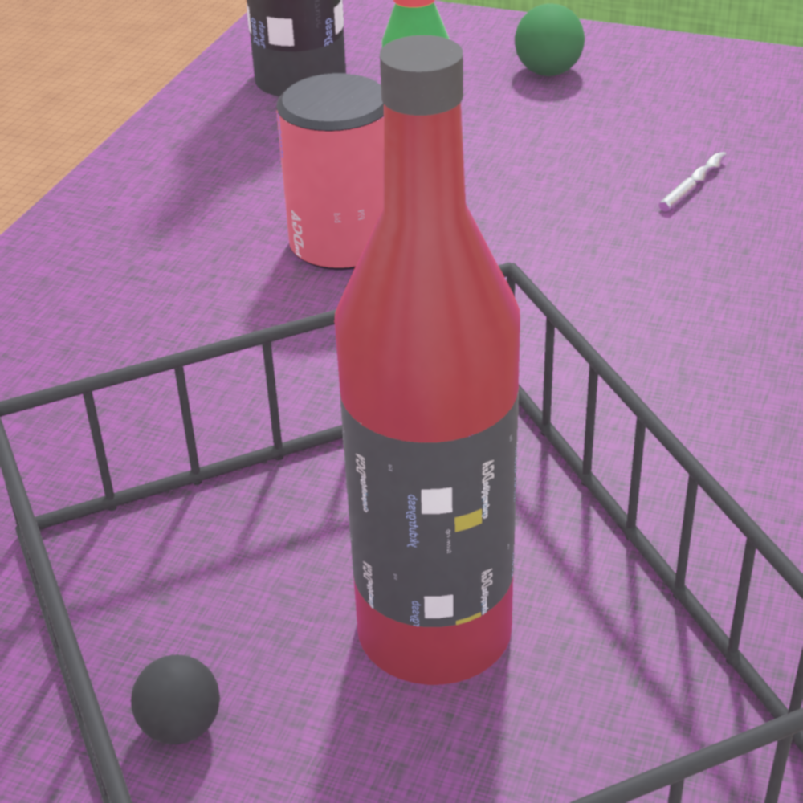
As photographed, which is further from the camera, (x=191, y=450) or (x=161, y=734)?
(x=191, y=450)

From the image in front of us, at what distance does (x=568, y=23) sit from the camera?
111.9 centimetres

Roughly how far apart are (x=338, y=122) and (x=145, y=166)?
9.48 inches

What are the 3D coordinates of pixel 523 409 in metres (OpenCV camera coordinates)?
(0.071, 0.005, 0.817)

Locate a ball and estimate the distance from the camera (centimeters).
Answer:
[175,699], 61.9 centimeters

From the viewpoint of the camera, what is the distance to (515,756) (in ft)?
2.075

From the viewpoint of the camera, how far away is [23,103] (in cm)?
278.6

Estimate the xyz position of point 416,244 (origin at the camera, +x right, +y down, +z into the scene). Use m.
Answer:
(0.006, -0.059, 0.536)

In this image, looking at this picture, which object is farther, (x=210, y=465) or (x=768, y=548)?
(x=210, y=465)

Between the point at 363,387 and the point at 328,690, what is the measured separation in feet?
0.568

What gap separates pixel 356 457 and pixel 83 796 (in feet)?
0.638

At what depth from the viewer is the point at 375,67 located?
3.864ft

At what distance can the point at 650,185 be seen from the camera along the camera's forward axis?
1016 mm

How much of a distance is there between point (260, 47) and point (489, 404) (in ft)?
2.097

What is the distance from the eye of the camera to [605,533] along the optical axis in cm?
74.1

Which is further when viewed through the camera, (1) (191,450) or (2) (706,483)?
(1) (191,450)

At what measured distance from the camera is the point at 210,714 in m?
0.629

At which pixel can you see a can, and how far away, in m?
(332,166), 0.889 m

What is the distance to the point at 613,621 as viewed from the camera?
27.28 inches
